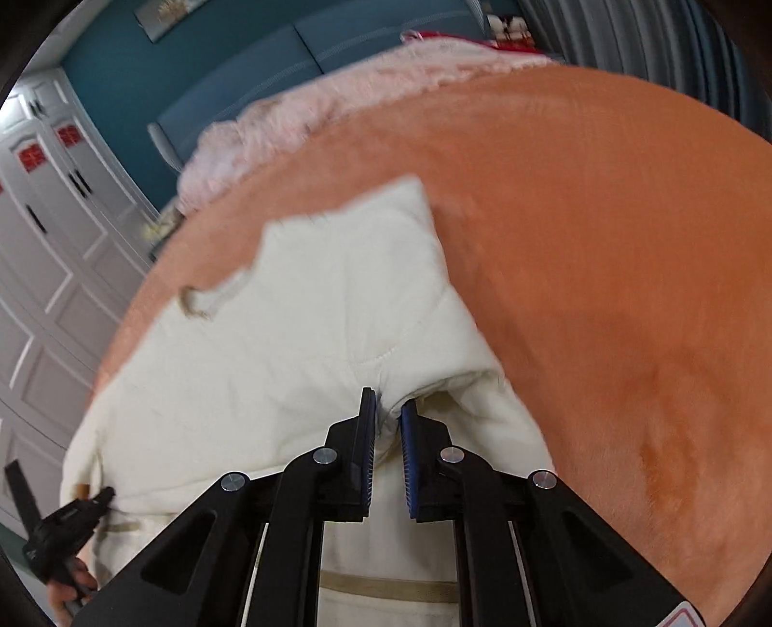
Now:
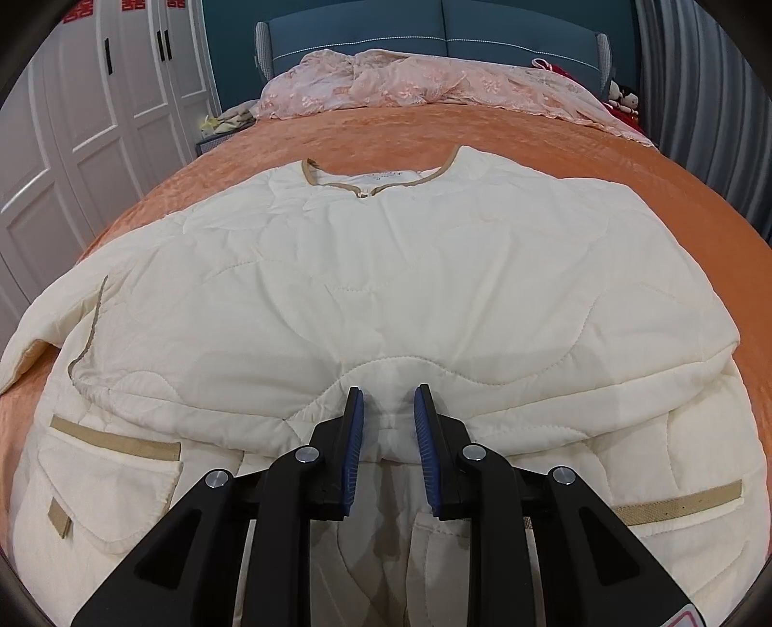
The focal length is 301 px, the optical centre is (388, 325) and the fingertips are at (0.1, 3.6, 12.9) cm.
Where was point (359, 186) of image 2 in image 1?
[209, 310]
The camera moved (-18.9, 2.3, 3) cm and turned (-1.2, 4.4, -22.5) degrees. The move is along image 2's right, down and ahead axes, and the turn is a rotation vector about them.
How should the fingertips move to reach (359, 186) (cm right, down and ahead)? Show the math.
In image 1: (209, 310)
Lens distortion: too large to triangulate
Depth by eye ≈ 26.5 cm
Right of the camera ≈ -2.7 cm
Down from the camera ≈ -13.3 cm
Offset = (right, down, depth) − fingertips = (-2.7, -13.3, 26.5) − (0.1, 3.6, 12.9) = (-2.8, -16.9, 13.6) cm
Between the fingers? no
